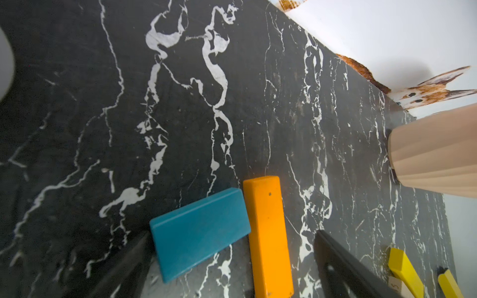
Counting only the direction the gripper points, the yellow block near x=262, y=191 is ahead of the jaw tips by 3.7 cm.
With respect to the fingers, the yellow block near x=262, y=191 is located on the right.
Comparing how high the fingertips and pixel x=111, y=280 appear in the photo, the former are higher.
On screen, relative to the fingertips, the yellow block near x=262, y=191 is higher.
